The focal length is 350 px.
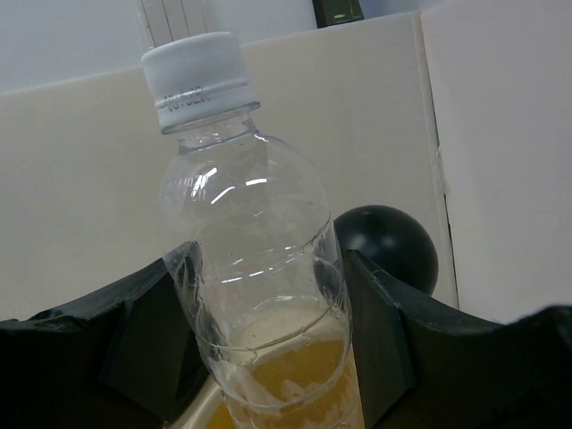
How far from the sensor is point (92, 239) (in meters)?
0.42

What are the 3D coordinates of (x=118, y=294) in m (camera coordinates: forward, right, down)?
(0.092, -0.044, 0.020)

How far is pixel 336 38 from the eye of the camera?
1.606 feet

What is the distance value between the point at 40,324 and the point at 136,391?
0.116 feet

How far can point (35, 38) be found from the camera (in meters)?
0.39

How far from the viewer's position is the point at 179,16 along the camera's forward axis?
446mm

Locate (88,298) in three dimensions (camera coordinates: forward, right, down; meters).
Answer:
(0.089, -0.050, 0.021)

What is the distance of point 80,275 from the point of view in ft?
1.38

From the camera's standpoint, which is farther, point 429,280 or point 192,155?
point 429,280

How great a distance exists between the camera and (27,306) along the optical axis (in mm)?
404

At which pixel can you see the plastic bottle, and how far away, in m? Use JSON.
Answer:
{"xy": [255, 268], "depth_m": 0.117}

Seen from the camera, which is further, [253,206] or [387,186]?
[387,186]

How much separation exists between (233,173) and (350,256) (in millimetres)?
57

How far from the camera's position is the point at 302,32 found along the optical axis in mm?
477

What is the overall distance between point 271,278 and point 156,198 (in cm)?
35.6

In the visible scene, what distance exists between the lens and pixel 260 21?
1.593ft

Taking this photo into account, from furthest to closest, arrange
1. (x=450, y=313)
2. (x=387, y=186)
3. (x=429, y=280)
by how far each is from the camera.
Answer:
1. (x=387, y=186)
2. (x=429, y=280)
3. (x=450, y=313)

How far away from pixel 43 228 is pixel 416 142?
529 mm
